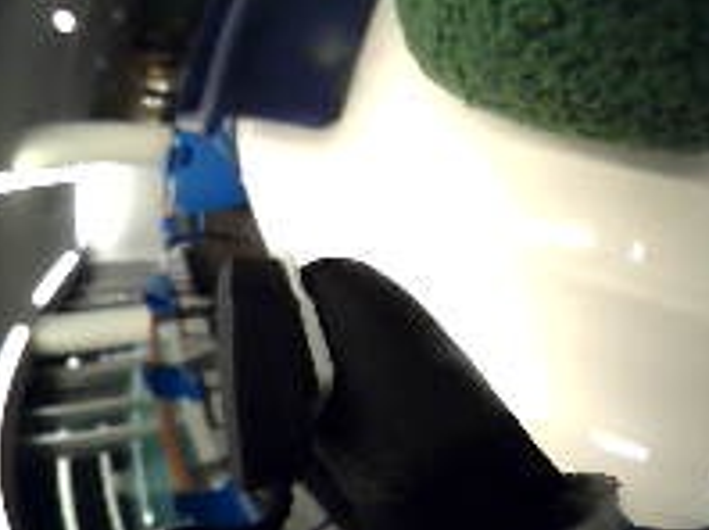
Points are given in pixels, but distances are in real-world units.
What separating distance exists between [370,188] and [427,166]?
0.047m

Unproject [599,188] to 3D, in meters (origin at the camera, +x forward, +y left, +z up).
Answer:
(0.089, -0.105, 0.030)

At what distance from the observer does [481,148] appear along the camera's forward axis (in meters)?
0.126

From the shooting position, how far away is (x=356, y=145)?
0.190 meters

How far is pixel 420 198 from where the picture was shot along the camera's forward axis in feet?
0.524

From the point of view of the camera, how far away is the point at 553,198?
10.6 cm

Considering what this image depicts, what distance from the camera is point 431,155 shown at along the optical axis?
148mm

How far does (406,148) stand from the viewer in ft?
0.524

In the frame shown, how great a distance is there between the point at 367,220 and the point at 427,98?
0.091m

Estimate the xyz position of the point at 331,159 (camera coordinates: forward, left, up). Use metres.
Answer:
(0.212, 0.019, 0.084)

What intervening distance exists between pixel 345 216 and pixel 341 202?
0.012 meters

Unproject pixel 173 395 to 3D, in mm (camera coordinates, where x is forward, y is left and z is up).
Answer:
(1588, 1201, -903)

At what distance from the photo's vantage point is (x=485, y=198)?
13.1 cm

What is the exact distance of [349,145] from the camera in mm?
195

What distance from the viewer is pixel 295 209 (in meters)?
0.261

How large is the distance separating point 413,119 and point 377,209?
0.208ft

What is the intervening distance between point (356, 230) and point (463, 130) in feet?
0.340

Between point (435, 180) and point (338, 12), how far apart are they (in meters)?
0.127
